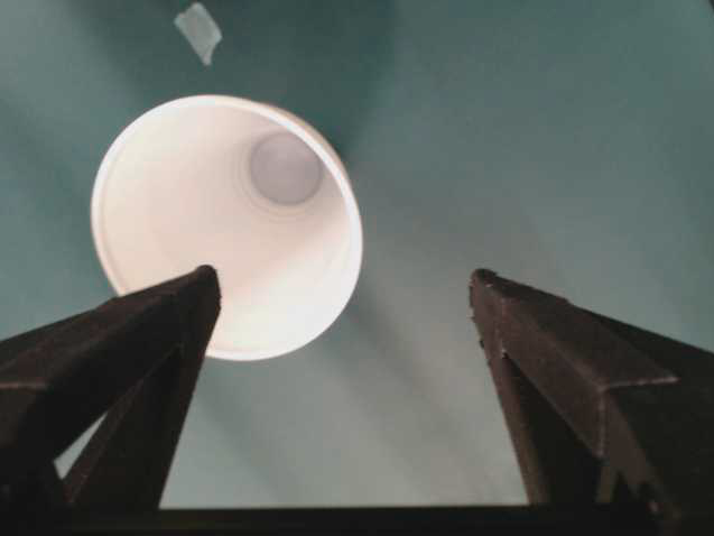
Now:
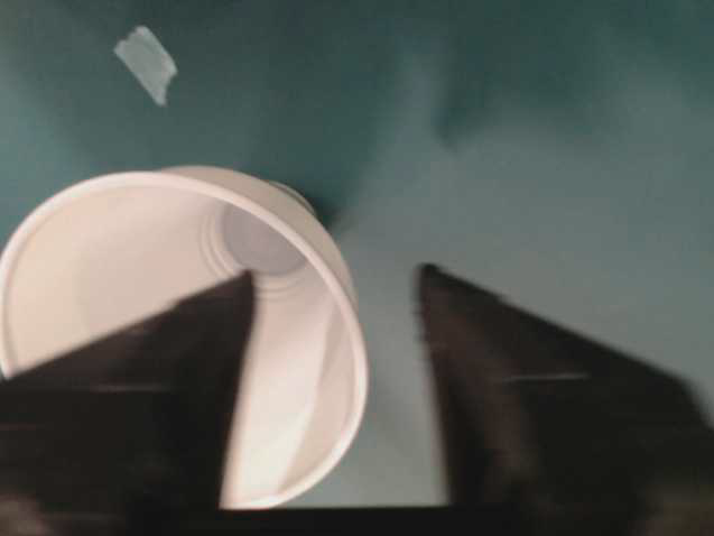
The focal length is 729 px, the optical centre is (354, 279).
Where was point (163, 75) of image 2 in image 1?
[210, 41]
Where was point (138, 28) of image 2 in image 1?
[193, 4]
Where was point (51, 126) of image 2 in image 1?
[120, 79]
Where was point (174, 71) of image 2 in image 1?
[219, 38]
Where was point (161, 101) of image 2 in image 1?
[208, 62]
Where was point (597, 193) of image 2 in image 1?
[541, 141]
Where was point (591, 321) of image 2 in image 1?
[536, 244]
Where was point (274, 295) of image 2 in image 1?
[289, 218]
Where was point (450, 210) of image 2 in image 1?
[428, 153]
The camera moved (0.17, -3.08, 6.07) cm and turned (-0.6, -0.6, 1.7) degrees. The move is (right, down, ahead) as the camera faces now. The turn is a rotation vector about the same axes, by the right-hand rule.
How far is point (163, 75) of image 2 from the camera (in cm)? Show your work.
In image 1: (210, 41)
Lens distortion: small
Without the rotation = (210, 41) rotated by (0.6, 0.6, -1.7) degrees = (210, 37)
Disparity in x = 210 - 163 = 47 px
Pixels from centre = 210 - 354 = -144 px
Depth = (focal length × move right - pixels from centre × move ahead) / disparity = (729 × 0.17 - (-144) × 6.07) / 47 = (123.93 - (-874.08)) / 47 = 998.01 / 47 = 21.2 cm
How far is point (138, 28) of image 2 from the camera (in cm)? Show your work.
In image 1: (193, 4)
Lens distortion: small
Without the rotation = (193, 4) rotated by (0.6, 0.6, -1.7) degrees = (192, 1)
Disparity in x = 192 - 138 = 54 px
Pixels from centre = 192 - 354 = -162 px
Depth = (focal length × move right - pixels from centre × move ahead) / disparity = (729 × 0.17 - (-162) × 6.07) / 54 = (123.93 - (-983.34)) / 54 = 1107.27 / 54 = 20.5 cm
